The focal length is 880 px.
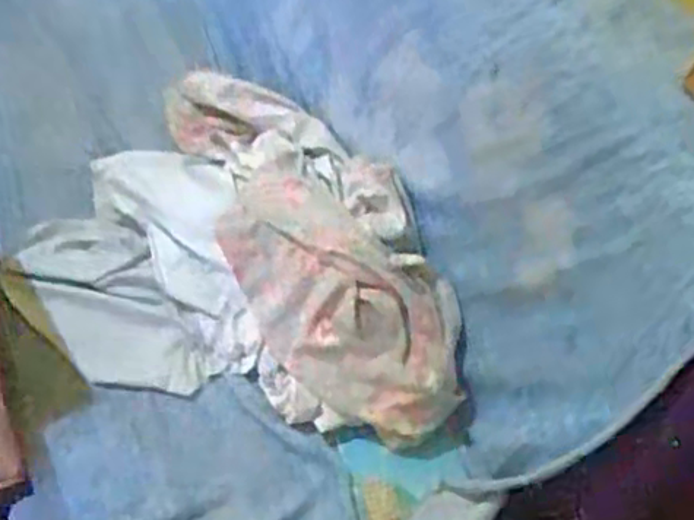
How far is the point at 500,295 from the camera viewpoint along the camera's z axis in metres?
1.048

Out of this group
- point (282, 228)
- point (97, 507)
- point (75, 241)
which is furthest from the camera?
point (75, 241)

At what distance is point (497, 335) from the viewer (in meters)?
1.053

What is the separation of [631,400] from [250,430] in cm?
48.7

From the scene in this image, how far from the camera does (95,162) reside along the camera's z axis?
1.334 meters

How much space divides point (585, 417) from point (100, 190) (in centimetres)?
80.0

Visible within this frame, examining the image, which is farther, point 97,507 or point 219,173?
point 219,173

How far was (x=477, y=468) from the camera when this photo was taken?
1.040 metres

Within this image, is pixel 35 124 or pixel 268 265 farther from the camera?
pixel 35 124

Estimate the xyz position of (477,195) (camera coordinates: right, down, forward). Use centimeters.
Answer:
(15.4, -7.7, 103.9)

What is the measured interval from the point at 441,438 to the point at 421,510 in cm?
9.2

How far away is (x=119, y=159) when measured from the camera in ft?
4.361

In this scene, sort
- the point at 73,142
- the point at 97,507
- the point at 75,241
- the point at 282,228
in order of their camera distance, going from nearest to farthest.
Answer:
the point at 97,507, the point at 282,228, the point at 75,241, the point at 73,142

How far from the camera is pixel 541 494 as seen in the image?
0.993 metres

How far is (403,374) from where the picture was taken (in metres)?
1.087

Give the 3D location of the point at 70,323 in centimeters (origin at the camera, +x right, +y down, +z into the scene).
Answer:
(-38.0, 8.7, 121.1)

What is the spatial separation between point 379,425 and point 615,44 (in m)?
0.526

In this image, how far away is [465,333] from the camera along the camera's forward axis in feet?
3.600

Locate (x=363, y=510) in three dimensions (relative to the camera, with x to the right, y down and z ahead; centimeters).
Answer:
(1.9, 29.9, 105.1)

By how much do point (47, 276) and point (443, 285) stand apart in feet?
1.874

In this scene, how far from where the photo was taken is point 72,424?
111.9 cm

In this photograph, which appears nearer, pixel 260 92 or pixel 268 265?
pixel 268 265

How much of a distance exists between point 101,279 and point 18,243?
0.499ft
